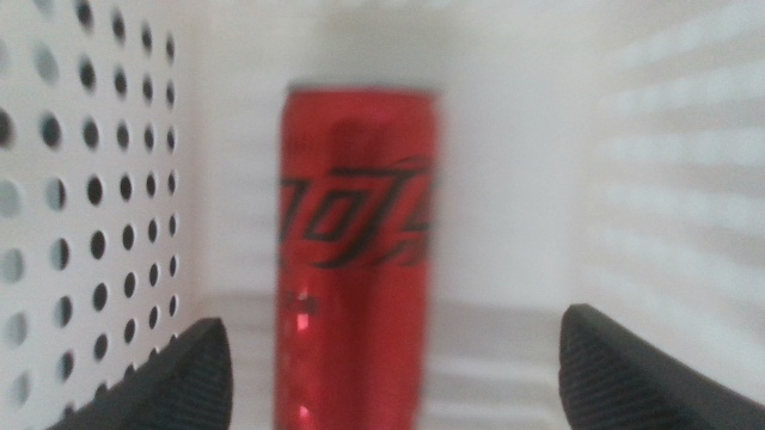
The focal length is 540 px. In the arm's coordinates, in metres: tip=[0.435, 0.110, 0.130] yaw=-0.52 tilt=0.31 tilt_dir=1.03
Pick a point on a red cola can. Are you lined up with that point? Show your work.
Red cola can: at (353, 258)
Where the gripper would land: (392, 274)
Gap right in the picture ≈ -0.015 m
Gap up in the picture ≈ 0.014 m
Picture right, in the arm's axes = (cos(yaw), sin(yaw)) = (cos(-0.52), sin(-0.52)) = (0.868, -0.497)
Picture up, in the arm's axes = (-sin(yaw), cos(yaw)) = (0.497, 0.868)
Move = gap right × picture right + gap up × picture up = -0.015 × (0.868, -0.497) + 0.014 × (0.497, 0.868) = (-0.006, 0.020) m
Target = tip + move = (0.435, 0.110) + (-0.006, 0.020) = (0.429, 0.130) m
Distance to move = √((-0.006)² + 0.020²) = 0.021 m
Lined up (within 0.02 m)? 0.021 ≥ 0.02, so no
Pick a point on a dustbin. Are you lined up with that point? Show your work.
Dustbin: at (72, 179)
Where the gripper would land: (392, 274)
Gap right in the picture ≈ -0.087 m
Gap up in the picture ≈ 0.042 m
Picture right, in the arm's axes = (cos(yaw), sin(yaw)) = (cos(-0.52), sin(-0.52)) = (0.868, -0.497)
Picture up, in the arm's axes = (-sin(yaw), cos(yaw)) = (0.497, 0.868)
Move = gap right × picture right + gap up × picture up = -0.087 × (0.868, -0.497) + 0.042 × (0.497, 0.868) = (-0.055, 0.080) m
Target = tip + move = (0.435, 0.110) + (-0.055, 0.080) = (0.380, 0.190) m
Distance to move = √((-0.055)² + 0.080²) = 0.097 m
Lined up (within 0.02 m)? 0.097 ≥ 0.02, so no
